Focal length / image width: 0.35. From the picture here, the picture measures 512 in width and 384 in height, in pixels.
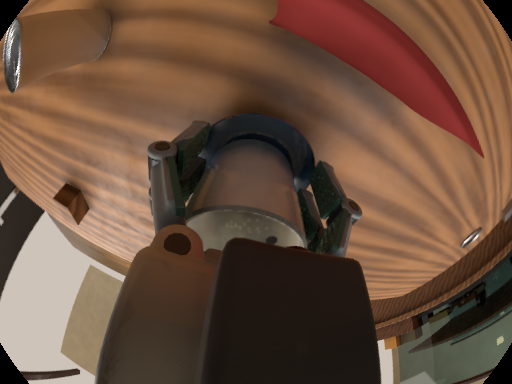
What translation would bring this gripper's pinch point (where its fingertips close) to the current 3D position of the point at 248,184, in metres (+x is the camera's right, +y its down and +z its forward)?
(-0.004, 0.009, -0.041)

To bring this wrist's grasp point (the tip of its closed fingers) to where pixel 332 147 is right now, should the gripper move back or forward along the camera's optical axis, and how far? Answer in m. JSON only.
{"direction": "forward", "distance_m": 0.023}

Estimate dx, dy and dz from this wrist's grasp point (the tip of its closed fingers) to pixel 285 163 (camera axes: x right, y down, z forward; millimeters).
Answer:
(23, -9, 4)

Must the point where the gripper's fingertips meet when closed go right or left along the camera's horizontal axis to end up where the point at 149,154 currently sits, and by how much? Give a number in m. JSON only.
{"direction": "left", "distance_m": 0.052}

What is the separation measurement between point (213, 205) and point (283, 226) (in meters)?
0.083

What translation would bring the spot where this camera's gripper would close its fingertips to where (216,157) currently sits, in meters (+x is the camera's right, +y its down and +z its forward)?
(-0.031, -0.013, -0.001)

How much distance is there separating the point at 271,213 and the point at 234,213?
0.102 m

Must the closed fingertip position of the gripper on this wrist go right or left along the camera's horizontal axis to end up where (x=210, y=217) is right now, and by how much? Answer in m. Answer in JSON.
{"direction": "left", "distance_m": 0.041}

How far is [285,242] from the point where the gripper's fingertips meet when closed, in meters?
0.058

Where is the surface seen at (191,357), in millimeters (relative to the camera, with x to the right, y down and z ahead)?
(-14, 36, 25)

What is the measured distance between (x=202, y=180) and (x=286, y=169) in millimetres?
61

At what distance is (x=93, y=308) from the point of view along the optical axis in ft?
11.589

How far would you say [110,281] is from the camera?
458.9 cm

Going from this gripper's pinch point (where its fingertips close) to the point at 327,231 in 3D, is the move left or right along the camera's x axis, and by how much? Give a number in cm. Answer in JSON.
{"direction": "right", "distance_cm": 4.1}

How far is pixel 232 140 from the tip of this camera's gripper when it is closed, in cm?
4.1

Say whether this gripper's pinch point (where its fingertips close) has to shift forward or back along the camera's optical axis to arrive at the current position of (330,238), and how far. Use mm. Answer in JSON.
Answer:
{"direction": "back", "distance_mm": 55}

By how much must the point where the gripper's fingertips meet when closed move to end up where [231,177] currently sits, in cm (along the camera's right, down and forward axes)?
(-1.4, 0.5, -3.6)

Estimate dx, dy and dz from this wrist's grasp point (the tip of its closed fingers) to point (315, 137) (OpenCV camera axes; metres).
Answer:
(0.055, -0.037, 0.018)

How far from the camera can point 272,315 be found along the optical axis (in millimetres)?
21

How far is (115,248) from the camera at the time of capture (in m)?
0.392
